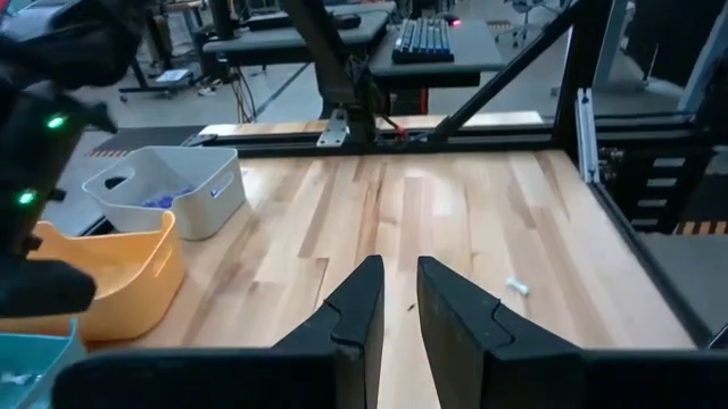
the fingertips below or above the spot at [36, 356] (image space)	above
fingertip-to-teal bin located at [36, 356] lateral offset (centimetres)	left 33
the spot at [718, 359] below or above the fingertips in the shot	below
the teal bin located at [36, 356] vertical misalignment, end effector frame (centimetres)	down 20
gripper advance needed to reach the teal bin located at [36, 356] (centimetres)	18
